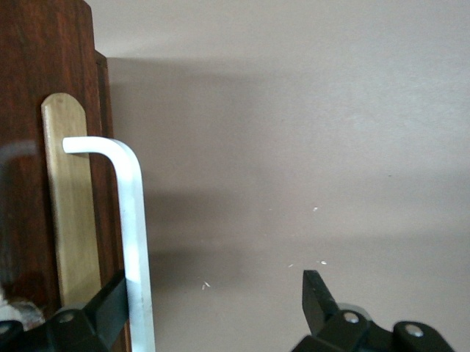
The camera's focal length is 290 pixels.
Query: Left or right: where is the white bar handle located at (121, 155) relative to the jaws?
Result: Left, no doubt.
